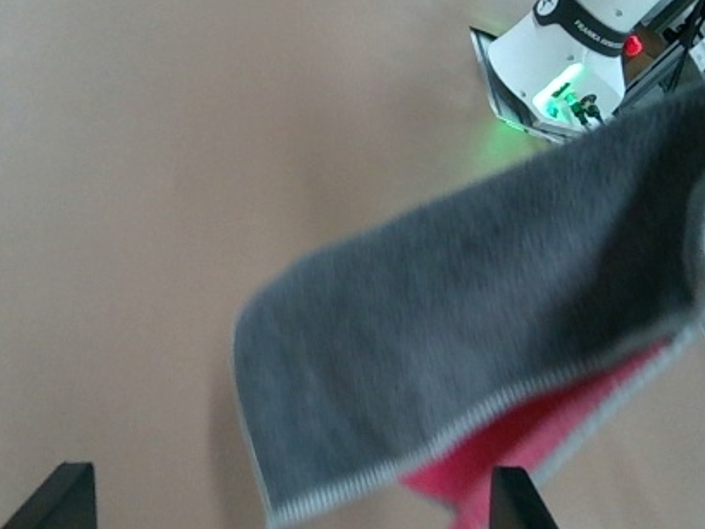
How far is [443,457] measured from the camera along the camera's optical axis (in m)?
0.28

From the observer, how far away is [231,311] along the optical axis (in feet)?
1.63

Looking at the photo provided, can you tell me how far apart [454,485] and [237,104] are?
0.45 meters

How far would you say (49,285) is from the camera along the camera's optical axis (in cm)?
43.3

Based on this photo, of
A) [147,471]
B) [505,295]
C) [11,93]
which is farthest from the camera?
[11,93]

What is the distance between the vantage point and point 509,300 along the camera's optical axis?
24.4cm

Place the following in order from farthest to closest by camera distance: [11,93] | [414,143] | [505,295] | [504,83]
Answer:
[504,83] > [414,143] > [11,93] > [505,295]

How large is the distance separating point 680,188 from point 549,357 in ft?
0.24

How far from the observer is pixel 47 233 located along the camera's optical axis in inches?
17.78

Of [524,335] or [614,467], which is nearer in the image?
[524,335]

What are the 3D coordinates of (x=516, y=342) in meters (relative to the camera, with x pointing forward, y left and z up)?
(0.247, -0.060, -0.028)

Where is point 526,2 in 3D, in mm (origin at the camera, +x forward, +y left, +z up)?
(1151, -306, 461)

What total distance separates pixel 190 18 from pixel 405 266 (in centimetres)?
50.1

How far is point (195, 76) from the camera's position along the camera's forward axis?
2.004 ft

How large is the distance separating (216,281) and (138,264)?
0.193ft

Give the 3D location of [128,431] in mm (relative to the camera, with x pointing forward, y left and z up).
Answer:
(412, 138, -102)

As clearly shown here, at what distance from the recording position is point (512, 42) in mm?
902

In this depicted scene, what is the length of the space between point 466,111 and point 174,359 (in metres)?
0.53

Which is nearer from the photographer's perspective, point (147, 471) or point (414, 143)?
point (147, 471)

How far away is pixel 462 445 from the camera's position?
27.2 centimetres

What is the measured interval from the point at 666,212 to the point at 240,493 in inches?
12.50

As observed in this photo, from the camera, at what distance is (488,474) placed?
0.27 metres

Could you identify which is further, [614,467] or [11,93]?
[614,467]
